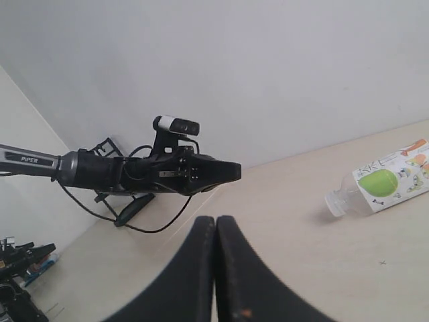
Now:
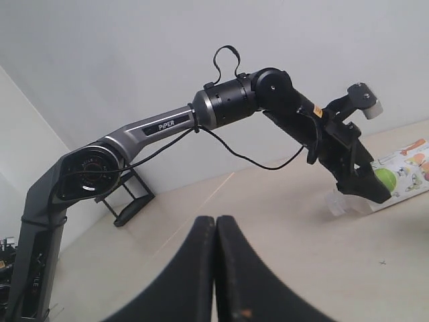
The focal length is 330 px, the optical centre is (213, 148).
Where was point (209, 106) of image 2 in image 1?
moved
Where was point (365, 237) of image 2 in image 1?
[366, 238]
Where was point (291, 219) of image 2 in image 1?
[292, 220]
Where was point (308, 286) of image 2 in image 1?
[308, 286]
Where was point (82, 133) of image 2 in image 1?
[82, 133]
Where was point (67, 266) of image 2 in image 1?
[67, 266]
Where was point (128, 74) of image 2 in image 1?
[128, 74]
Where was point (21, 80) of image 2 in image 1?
[21, 80]
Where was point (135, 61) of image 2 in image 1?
[136, 61]
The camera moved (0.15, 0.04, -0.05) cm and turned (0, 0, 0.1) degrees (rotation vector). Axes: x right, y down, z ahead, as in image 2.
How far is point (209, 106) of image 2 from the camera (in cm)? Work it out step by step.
Match in image 1: it moved, so can't triangulate
Estimated depth ≈ 47.4 cm
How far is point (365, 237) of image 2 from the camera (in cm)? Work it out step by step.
Match in image 1: (366, 238)
Lens distortion: small
Without the rotation = (366, 238) rotated by (0, 0, -0.1) degrees = (366, 238)
Parallax in x = 366 - 365 = 1 px, too small to triangulate
Estimated depth ≈ 48.7 cm
